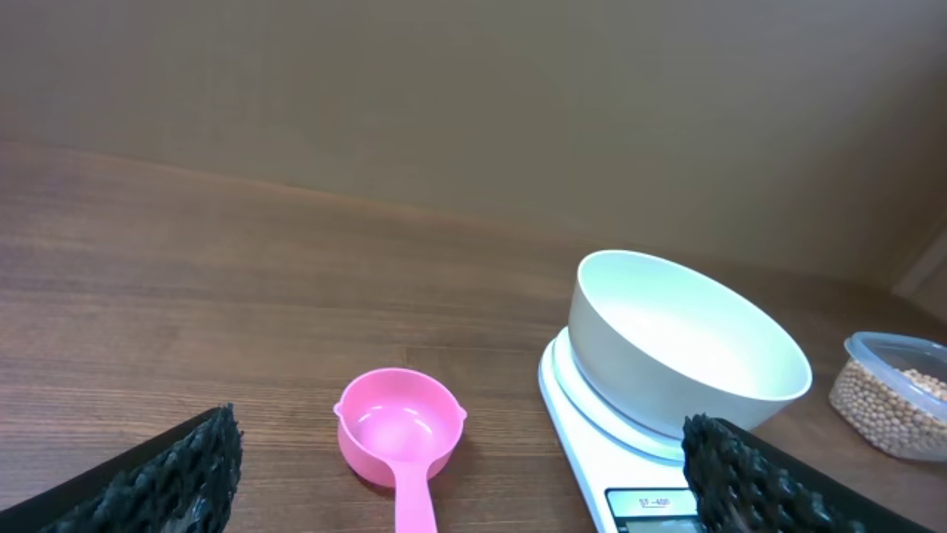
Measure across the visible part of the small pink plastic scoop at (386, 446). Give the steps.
Real size ~ 6.1 cm
Edge pixels: (338, 433), (445, 462)
Size in pixels = sqrt((445 - 338)**2 + (462 - 433)**2) = 111 px
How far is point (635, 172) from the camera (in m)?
0.667
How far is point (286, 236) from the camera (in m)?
0.479
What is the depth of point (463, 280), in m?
0.499
